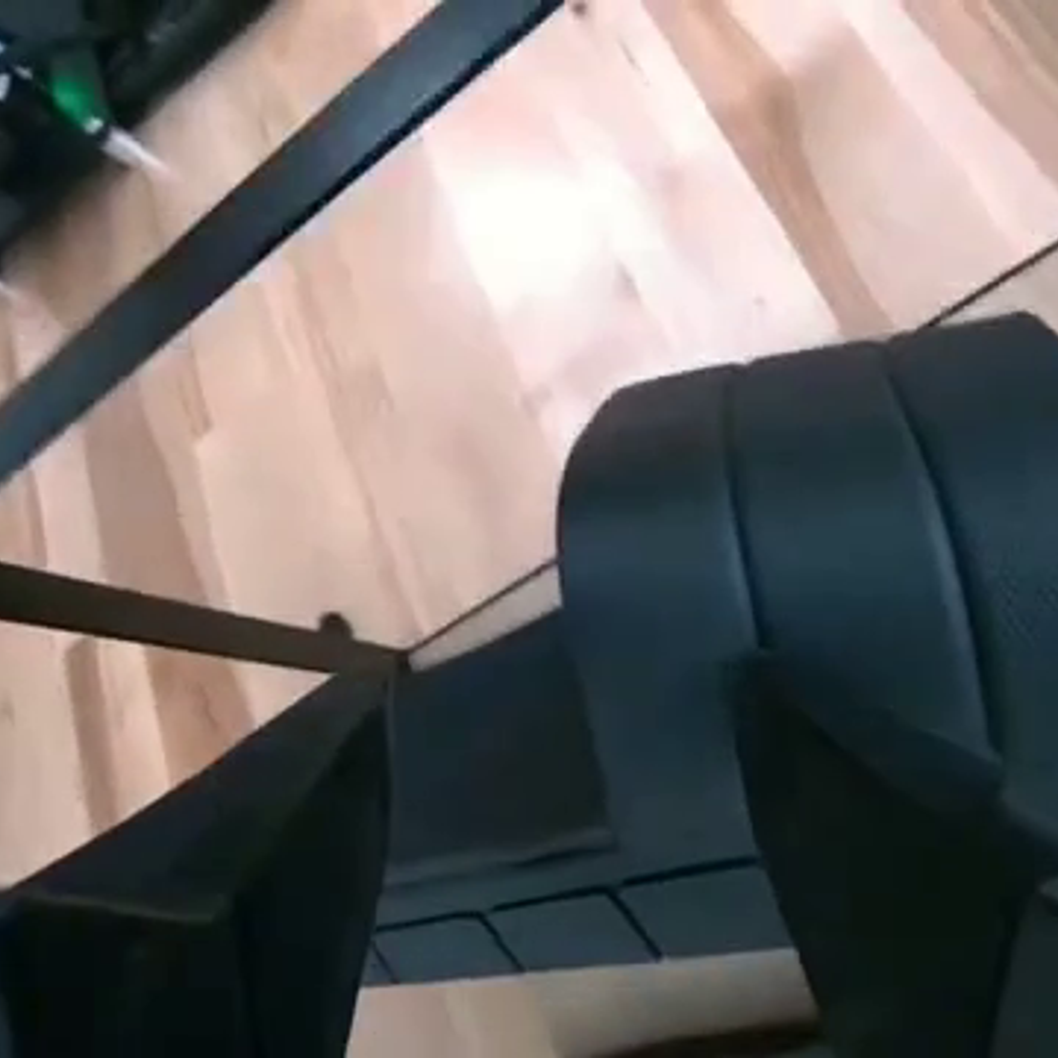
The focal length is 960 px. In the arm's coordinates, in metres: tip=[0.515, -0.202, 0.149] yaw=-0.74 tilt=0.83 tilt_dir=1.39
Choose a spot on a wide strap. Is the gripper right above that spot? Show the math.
Wide strap: pixel (709, 733)
Going straight down, the gripper lands at: (600, 698)
Error right in the image ~ 0.011 m
Error up in the image ~ -0.005 m
Image right, in the arm's axes = (cos(yaw), sin(yaw)) = (cos(-0.74), sin(-0.74)) = (0.738, -0.674)
Image up, in the arm's axes = (-sin(yaw), cos(yaw)) = (0.674, 0.738)
Move = error right * image right + error up * image up = 0.011 * (0.738, -0.674) + (-0.005) * (0.674, 0.738) = (0.005, -0.011) m
Goal = tip + move = (0.515, -0.202) + (0.005, -0.011) = (0.520, -0.213) m
Distance to move = sqrt(0.005**2 + (-0.011)**2) = 0.012 m
Lined up (within 0.02 m)? 0.012 < 0.02, so yes
